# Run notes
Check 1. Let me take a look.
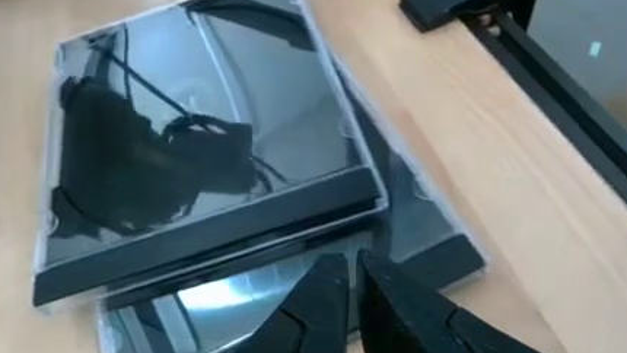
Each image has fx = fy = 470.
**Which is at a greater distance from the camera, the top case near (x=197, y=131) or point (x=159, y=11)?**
point (x=159, y=11)

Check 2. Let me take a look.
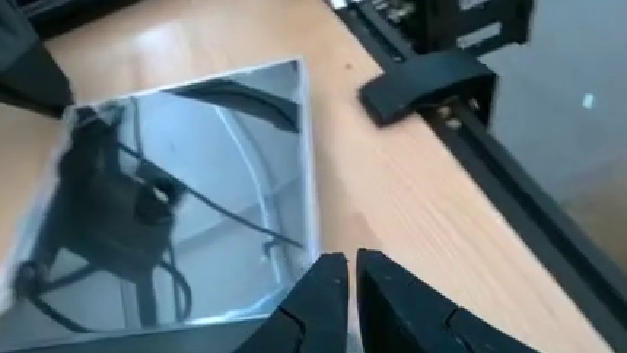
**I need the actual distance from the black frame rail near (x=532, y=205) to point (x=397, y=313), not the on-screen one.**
12.1 cm

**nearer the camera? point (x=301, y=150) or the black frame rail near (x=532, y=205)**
the black frame rail near (x=532, y=205)

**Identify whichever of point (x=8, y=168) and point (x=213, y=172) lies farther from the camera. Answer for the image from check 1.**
point (x=8, y=168)

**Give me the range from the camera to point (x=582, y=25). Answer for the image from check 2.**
143.9 cm

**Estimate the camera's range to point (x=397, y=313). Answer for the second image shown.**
7.6 cm

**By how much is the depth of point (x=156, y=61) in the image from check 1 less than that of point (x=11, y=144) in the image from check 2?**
5.2 cm

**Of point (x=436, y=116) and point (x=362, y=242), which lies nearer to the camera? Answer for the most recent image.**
point (x=362, y=242)

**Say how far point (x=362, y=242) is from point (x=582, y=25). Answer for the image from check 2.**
156.4 cm

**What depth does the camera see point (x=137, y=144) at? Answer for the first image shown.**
19.1 cm

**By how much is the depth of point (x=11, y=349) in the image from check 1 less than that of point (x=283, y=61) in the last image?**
8.2 cm

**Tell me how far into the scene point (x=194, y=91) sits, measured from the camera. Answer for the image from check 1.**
20.3 cm

